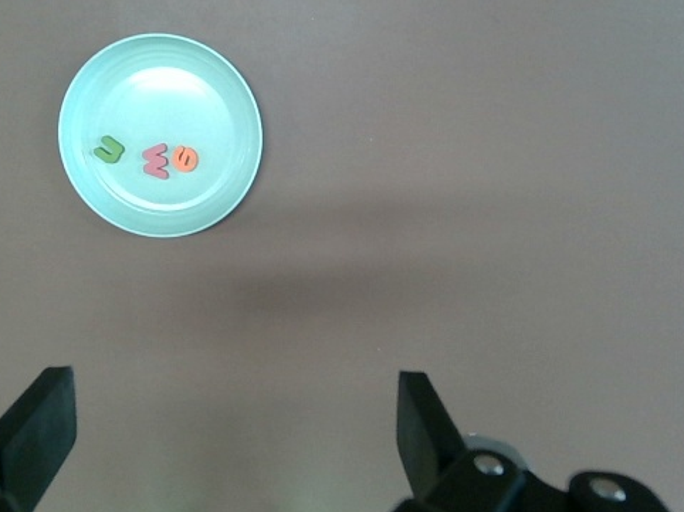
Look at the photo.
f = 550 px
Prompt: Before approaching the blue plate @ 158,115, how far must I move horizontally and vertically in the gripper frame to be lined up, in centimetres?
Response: 10.5 cm left / 8.1 cm up

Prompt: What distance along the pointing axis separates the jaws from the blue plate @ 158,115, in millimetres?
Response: 400 mm

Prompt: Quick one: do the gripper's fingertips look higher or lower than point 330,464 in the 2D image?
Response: higher

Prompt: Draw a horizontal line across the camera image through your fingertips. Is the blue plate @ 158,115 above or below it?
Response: above

